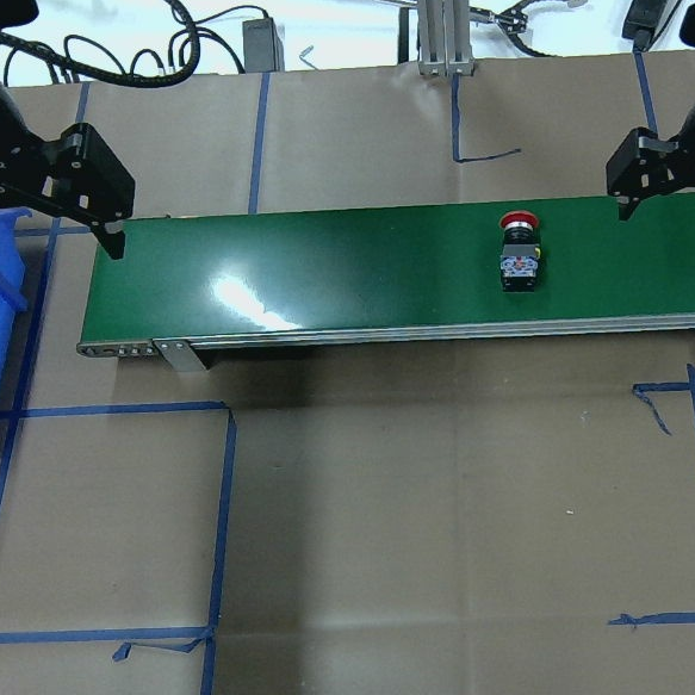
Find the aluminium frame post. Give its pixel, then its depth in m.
(442, 6), 0.974 m
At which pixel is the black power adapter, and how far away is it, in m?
(262, 43), 1.209 m
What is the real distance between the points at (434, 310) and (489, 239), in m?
0.103
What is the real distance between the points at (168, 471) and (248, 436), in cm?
9.0
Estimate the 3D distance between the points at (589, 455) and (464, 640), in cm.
22.3
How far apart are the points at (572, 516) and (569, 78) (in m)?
0.575
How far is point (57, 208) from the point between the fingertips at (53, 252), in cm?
7.7
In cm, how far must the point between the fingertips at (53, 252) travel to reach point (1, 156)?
12.2
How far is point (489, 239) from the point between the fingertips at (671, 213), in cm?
21.4
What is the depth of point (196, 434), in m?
0.883
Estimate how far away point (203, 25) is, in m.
1.215
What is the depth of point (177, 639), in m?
0.796
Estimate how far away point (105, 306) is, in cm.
87.1
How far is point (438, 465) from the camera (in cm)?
85.5
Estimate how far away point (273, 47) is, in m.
1.214
